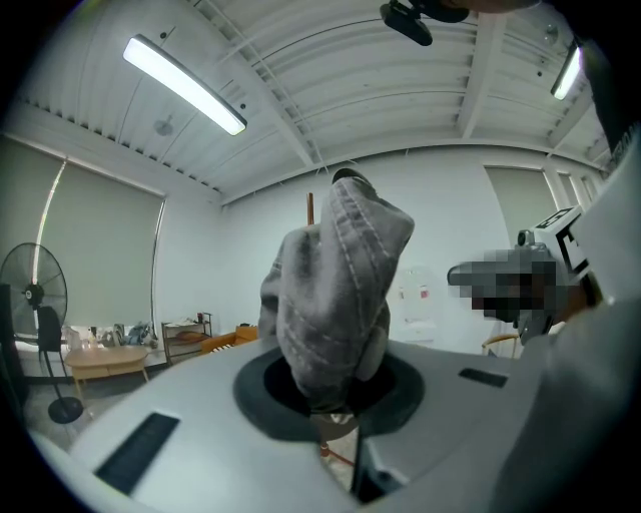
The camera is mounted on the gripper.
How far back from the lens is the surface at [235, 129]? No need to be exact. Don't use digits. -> ninety-eight centimetres
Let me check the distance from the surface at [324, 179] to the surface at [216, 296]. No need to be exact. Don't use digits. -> two hundred fifty-six centimetres
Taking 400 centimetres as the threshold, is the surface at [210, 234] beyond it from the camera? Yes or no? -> no
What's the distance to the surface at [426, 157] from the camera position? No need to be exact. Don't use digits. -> one hundred forty-three centimetres
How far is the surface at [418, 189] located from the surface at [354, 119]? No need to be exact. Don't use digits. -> one hundred five centimetres
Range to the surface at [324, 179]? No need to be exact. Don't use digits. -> one hundred ninety-four centimetres
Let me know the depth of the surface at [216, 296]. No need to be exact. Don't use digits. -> two hundred twenty-seven centimetres
